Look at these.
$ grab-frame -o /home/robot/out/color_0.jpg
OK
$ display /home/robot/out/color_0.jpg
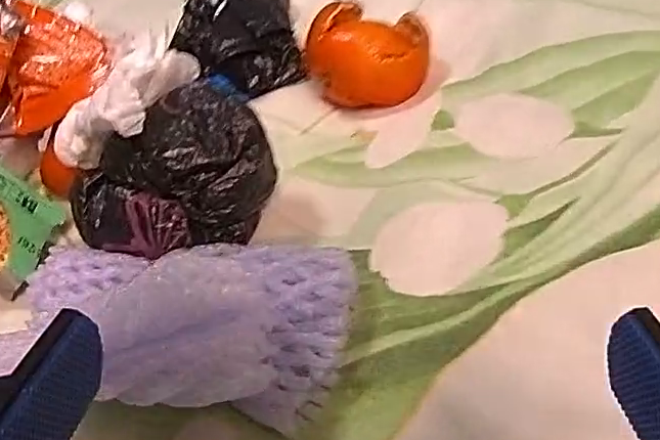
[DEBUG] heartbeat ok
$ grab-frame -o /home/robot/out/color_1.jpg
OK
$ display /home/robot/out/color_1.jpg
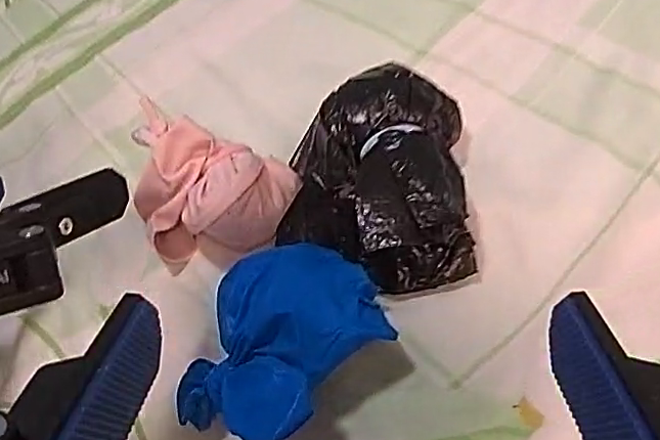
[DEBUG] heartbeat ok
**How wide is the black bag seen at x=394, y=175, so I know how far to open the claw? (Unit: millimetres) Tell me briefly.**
Something like 68 mm.

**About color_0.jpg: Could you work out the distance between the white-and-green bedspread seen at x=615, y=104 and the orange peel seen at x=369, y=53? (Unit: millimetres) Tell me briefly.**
Roughly 114 mm.

